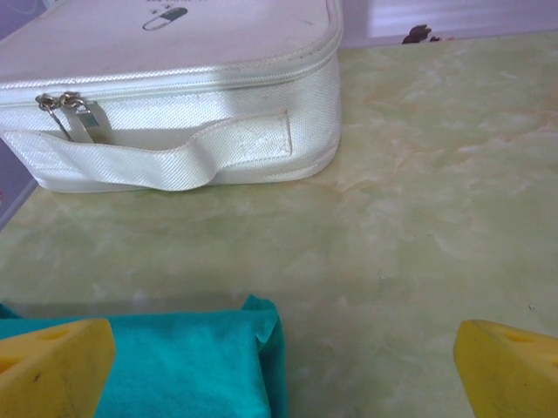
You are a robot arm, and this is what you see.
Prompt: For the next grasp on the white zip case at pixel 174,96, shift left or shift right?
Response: To bring the tool in line with the white zip case at pixel 174,96, nudge it left.

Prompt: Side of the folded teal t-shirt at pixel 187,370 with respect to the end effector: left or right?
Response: Relative to my fingers, the folded teal t-shirt at pixel 187,370 is on my left.

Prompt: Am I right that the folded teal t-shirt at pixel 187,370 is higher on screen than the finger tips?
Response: No.

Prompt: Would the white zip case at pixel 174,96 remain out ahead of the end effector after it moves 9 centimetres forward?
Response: yes

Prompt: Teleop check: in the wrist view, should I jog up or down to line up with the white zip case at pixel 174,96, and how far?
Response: The gripper's vertical error to the white zip case at pixel 174,96, expressed in its own frame, is 3.4 centimetres up.

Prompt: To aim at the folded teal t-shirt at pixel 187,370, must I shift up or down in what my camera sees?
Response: For the jaws to point directly at the folded teal t-shirt at pixel 187,370, the camera frame direction is down.

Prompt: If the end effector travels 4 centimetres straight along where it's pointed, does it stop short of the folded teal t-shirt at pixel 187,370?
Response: no

